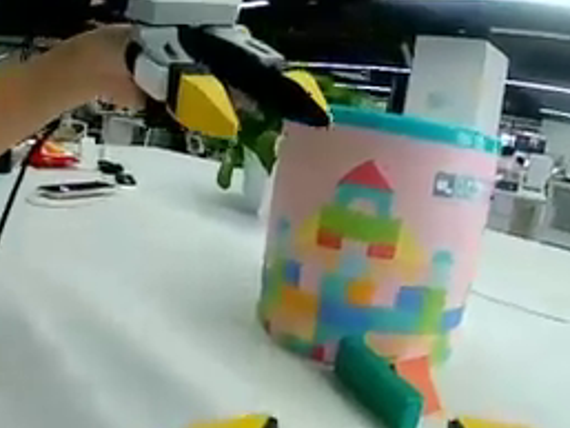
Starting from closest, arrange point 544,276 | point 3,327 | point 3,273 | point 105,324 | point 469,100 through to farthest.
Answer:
point 3,327
point 105,324
point 3,273
point 544,276
point 469,100

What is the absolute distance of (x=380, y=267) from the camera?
345 mm

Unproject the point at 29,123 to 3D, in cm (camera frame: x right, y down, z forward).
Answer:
(-21.1, -7.3, 33.5)

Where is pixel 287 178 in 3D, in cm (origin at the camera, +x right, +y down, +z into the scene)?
(0.2, -2.9, 38.7)

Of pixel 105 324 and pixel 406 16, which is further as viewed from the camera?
pixel 406 16

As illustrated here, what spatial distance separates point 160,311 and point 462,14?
203.33 inches

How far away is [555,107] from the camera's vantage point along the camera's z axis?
496.3 cm

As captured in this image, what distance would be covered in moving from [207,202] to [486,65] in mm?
4626

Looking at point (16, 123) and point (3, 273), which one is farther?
point (3, 273)

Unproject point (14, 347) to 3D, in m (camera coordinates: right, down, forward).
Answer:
(-0.211, 0.101, 0.303)

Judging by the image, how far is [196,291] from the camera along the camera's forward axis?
48.7 cm

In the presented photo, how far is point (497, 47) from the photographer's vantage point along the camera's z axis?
5.121 metres

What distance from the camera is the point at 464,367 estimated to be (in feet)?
1.240

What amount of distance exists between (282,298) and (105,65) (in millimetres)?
240

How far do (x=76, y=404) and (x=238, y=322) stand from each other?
0.193m

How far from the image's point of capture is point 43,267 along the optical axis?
47.3 centimetres

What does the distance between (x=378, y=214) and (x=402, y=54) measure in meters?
5.402

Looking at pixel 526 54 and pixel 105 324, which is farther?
pixel 526 54

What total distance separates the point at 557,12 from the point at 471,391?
15.935 feet

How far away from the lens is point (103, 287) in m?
0.455

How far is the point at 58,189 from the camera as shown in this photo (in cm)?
84.2

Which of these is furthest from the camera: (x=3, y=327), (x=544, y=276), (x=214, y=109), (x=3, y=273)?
(x=544, y=276)

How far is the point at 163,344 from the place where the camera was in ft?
1.180
